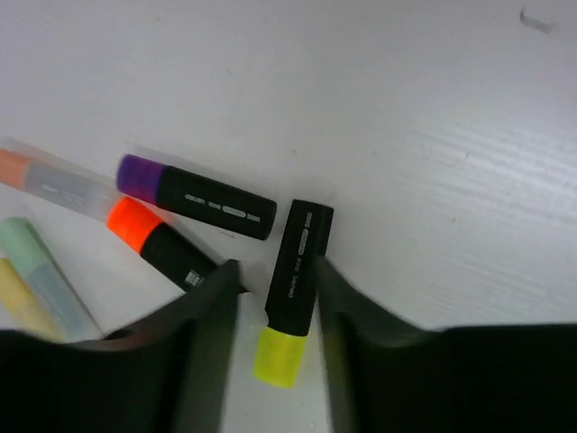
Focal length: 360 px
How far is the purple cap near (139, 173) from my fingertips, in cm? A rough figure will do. roughly 12 centimeters
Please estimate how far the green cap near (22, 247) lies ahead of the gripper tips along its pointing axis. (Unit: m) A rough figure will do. roughly 0.06 meters
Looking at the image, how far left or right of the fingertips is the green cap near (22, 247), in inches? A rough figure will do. 7 inches to the left
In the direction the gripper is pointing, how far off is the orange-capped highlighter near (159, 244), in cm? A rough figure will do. roughly 5 centimeters
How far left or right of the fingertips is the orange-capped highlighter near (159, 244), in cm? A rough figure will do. 7 centimeters to the left
